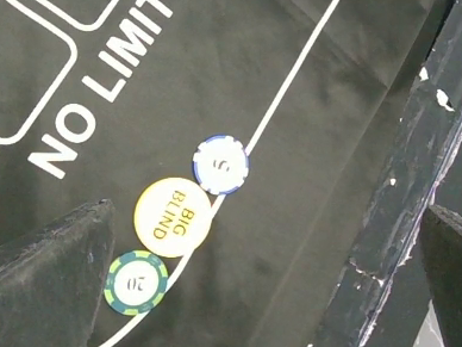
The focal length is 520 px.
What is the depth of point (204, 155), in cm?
34.1
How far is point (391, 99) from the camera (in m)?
0.42
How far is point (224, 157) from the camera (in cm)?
34.8
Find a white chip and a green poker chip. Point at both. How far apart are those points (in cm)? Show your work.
White chip: at (220, 163), depth ≈ 34.7 cm
Green poker chip: at (136, 277), depth ≈ 31.9 cm
Difference across the image ≈ 8.6 cm
Depth difference = 34.7 − 31.9 = 2.8 cm
Total distance = √(difference across the image² + depth difference²) = √(8.6² + 2.8²) = 9.0 cm
